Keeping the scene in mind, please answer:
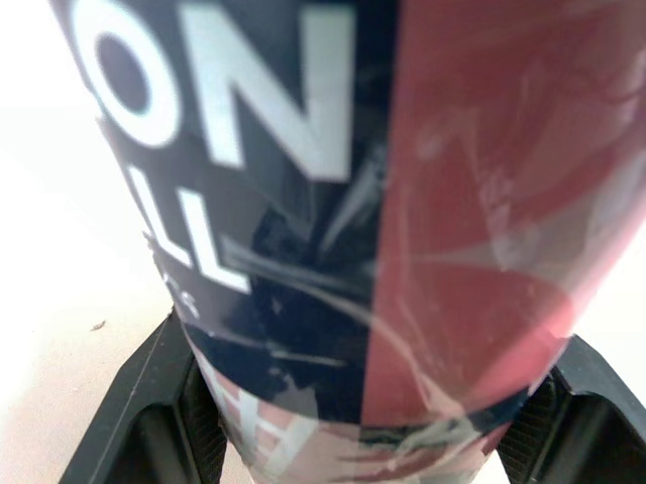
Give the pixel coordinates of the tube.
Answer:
(334, 201)

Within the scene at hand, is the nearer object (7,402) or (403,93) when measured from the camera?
(403,93)

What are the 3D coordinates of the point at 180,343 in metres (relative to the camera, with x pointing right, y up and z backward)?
(-0.025, -0.018, -0.069)

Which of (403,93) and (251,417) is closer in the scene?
(403,93)

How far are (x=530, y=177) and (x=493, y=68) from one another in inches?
0.47

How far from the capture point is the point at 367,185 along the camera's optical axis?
0.126ft

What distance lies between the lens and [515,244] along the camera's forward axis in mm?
44

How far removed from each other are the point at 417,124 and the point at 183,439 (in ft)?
0.194

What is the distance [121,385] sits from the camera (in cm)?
6.3

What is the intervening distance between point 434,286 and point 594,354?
0.041 meters

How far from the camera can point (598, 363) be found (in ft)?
0.213

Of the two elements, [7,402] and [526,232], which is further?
[7,402]

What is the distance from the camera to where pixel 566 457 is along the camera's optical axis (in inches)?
2.48

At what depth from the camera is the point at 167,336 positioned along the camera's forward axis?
71 mm

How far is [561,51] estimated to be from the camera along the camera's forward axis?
0.034 m

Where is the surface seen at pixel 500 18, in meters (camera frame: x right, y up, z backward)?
(0.014, 0.018, -0.032)

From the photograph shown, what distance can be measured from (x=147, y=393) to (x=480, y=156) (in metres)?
0.057

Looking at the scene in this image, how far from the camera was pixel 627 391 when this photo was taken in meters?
0.060
